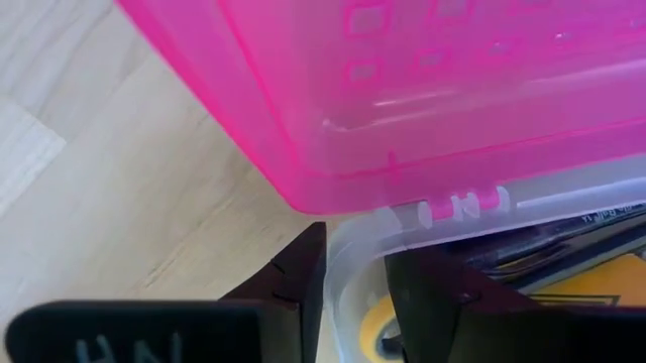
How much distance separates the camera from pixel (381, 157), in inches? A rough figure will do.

Approx. 5 inches

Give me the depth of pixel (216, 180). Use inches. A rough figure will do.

Approx. 4 inches

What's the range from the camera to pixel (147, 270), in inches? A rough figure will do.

Approx. 5 inches

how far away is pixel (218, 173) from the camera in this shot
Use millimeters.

Approx. 112 millimeters

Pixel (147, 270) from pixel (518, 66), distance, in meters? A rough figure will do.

Approx. 0.15 meters

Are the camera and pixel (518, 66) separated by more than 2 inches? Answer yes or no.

Yes

